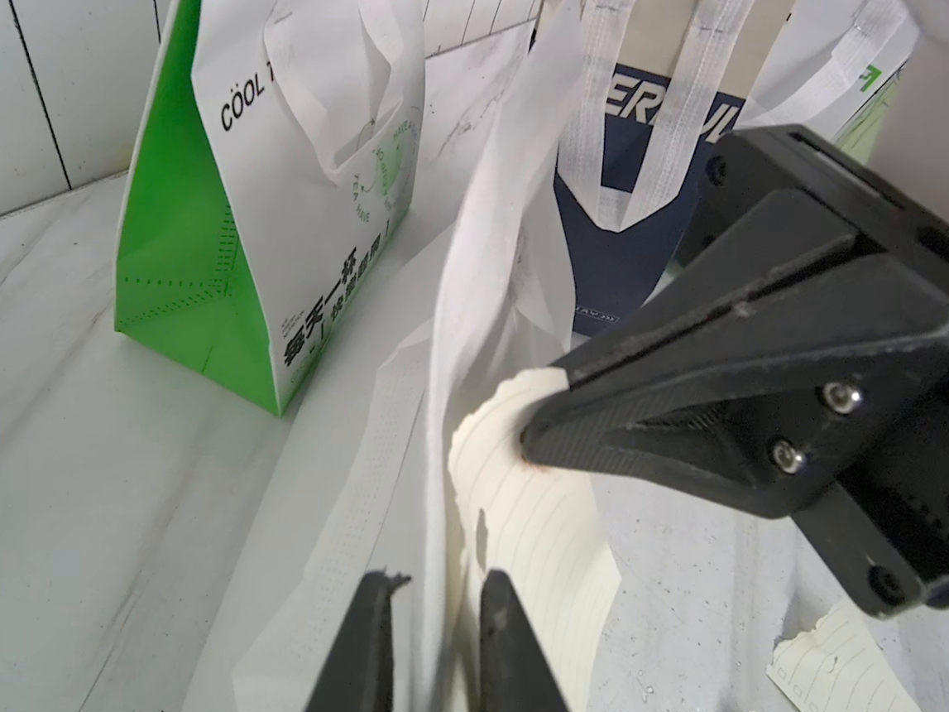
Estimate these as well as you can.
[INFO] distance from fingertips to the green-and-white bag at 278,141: 7 inches
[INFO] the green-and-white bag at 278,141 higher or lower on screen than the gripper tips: higher
